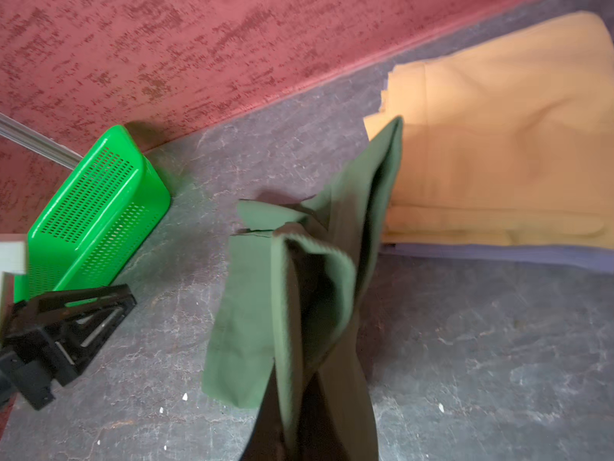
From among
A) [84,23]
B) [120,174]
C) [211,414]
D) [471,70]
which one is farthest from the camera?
[120,174]

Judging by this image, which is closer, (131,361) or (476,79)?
(476,79)

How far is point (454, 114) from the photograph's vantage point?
272 mm

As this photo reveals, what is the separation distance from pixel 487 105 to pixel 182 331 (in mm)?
481

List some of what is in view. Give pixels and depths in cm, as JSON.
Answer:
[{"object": "lavender-grey skirt", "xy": [503, 255], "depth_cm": 26.7}, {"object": "mustard-yellow skirt", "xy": [515, 160], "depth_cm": 22.9}]

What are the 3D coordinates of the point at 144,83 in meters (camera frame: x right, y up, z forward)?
(-0.323, 0.271, 0.483)

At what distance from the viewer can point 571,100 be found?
226 mm

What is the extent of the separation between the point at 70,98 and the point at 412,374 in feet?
2.547

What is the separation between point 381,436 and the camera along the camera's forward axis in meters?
0.263

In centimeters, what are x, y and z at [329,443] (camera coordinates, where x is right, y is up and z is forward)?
(0.5, -4.6, 6.1)

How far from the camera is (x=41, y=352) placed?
0.219 m

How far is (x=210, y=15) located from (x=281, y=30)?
0.356 feet

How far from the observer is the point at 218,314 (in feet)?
1.249

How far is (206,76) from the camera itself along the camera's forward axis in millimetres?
471

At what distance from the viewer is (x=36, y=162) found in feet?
2.081

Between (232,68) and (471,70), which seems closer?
(471,70)

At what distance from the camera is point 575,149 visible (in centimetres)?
21.5

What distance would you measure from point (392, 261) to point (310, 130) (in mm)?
244
